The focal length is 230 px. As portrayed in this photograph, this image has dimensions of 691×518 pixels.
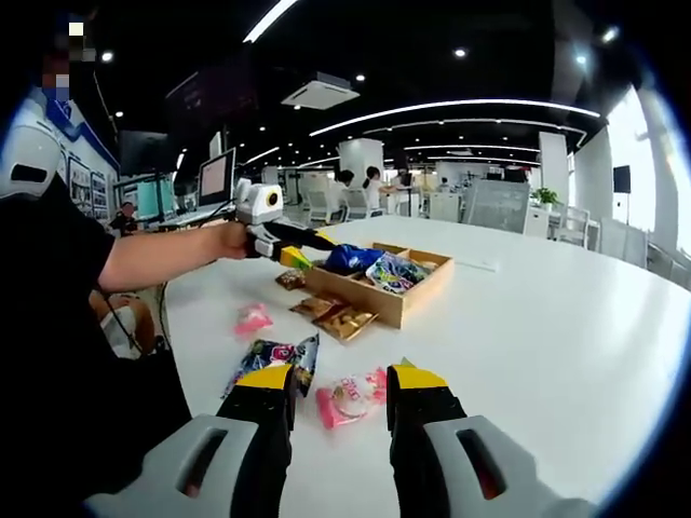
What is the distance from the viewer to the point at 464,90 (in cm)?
244.1

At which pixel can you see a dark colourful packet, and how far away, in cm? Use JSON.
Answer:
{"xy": [275, 358], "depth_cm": 21.4}

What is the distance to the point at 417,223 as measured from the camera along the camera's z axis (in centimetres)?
102.4

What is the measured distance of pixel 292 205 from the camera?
5.15 meters

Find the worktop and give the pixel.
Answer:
(540, 324)

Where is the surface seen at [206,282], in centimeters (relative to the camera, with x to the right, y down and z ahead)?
(-31.0, 4.3, 45.7)

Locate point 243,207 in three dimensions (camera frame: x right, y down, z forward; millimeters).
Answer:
(-164, -94, 348)

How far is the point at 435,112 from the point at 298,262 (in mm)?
5121

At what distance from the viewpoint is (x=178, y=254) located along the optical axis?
310 millimetres

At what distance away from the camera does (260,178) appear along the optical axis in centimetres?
498.3

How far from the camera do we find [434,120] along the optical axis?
3996 millimetres

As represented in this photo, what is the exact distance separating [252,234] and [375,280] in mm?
210

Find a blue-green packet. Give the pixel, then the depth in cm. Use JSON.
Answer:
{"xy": [397, 270], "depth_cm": 34.4}

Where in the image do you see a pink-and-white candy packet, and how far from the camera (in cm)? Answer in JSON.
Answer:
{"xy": [348, 397], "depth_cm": 15.6}

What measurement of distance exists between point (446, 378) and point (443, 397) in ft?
0.48

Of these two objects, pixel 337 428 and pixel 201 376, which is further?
pixel 201 376

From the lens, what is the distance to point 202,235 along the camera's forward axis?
0.34 metres

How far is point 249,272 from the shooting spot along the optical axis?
0.51m

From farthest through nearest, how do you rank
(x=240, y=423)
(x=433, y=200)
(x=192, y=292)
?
(x=433, y=200) → (x=192, y=292) → (x=240, y=423)

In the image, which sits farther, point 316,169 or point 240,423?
point 316,169

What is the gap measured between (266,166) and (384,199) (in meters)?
3.27

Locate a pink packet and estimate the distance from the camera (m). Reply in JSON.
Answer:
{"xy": [253, 318], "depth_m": 0.281}

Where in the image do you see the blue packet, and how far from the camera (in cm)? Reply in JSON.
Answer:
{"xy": [351, 258], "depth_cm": 33.6}
